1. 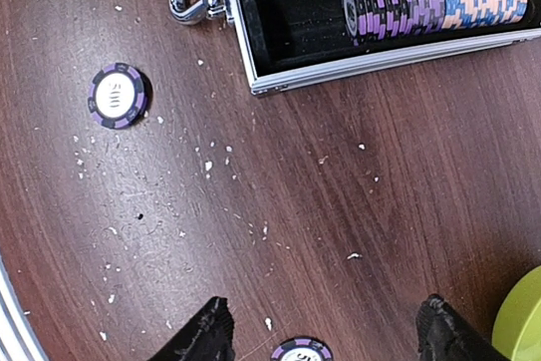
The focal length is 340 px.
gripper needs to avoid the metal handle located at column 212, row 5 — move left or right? right
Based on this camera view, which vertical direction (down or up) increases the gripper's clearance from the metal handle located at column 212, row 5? down
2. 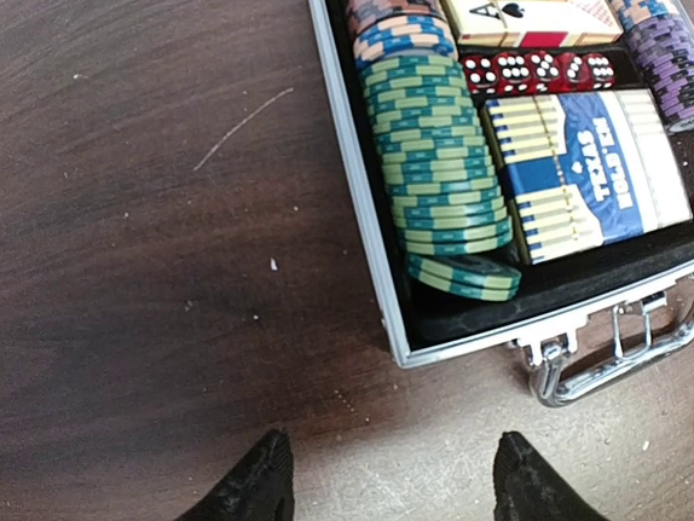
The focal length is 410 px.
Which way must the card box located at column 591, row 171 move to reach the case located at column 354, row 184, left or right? left
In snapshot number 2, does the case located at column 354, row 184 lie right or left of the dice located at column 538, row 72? left
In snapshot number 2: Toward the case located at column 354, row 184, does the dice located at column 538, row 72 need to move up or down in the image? down
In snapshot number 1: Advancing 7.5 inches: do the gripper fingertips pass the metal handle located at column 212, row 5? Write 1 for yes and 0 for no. 1
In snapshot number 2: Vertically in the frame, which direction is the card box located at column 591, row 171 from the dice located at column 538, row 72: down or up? down
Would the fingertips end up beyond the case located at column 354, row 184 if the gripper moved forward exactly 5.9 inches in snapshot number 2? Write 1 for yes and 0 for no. 1
